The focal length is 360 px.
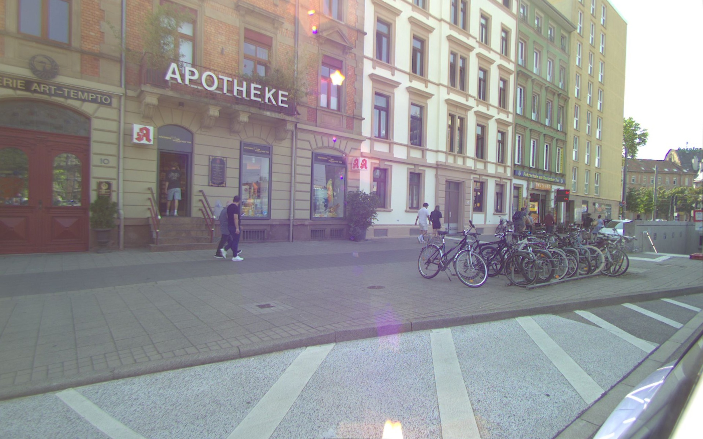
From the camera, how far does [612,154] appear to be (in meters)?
38.0

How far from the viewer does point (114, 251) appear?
10232 millimetres

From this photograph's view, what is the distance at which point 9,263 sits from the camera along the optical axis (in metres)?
8.08

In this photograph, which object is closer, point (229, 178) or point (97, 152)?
point (97, 152)

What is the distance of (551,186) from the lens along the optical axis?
2888 cm

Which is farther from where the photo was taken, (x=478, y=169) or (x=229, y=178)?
(x=478, y=169)

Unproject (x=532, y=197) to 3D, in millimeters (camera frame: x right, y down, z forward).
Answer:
(13926, -1306, 27241)

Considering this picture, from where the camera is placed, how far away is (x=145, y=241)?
11.3 m

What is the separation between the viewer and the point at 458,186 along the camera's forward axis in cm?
2199

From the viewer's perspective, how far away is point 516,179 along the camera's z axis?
84.8 ft

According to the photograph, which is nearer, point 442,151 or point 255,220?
point 255,220

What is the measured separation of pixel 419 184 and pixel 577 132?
70.5 feet

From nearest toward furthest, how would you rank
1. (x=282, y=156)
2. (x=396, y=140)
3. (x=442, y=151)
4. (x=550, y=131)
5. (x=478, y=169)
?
1. (x=282, y=156)
2. (x=396, y=140)
3. (x=442, y=151)
4. (x=478, y=169)
5. (x=550, y=131)

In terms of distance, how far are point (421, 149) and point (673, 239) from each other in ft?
44.7

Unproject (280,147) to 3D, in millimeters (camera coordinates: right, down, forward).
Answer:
(-2577, -2539, 14078)

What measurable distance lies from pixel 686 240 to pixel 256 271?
25188 mm

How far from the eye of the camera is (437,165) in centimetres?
1992

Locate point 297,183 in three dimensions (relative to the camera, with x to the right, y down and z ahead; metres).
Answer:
(-1.98, -1.22, 14.49)

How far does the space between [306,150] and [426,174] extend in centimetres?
766

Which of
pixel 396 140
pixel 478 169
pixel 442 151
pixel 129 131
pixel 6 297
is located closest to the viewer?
pixel 6 297

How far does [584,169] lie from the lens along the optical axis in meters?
33.1

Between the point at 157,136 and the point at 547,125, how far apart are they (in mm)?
28078

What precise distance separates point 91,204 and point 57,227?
1.15m
